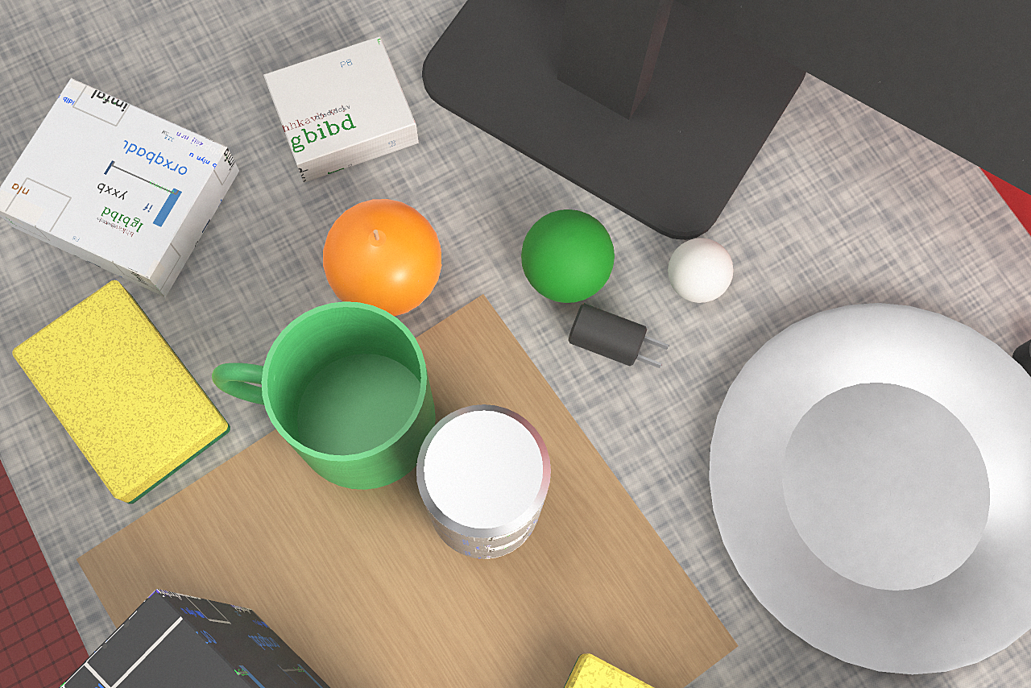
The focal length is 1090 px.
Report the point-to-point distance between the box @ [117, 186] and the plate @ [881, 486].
around 19.5in
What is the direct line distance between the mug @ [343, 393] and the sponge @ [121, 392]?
around 5.1in
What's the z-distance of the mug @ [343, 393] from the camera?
around 26.1in
